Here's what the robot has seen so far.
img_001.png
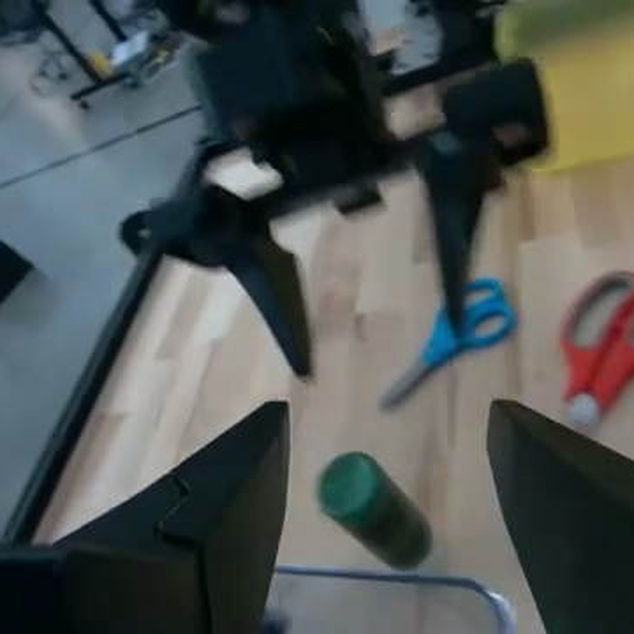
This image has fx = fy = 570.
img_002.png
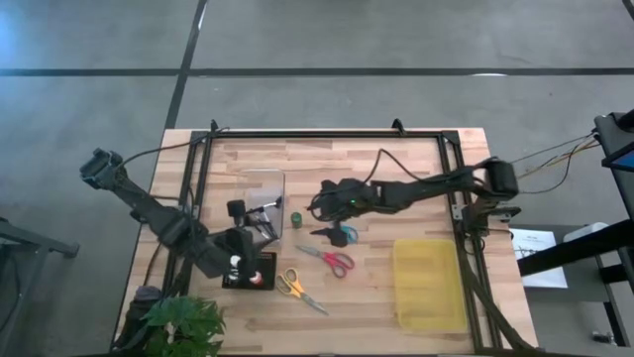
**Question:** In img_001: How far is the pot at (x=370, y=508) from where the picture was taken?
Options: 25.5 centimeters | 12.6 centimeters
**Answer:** 25.5 centimeters

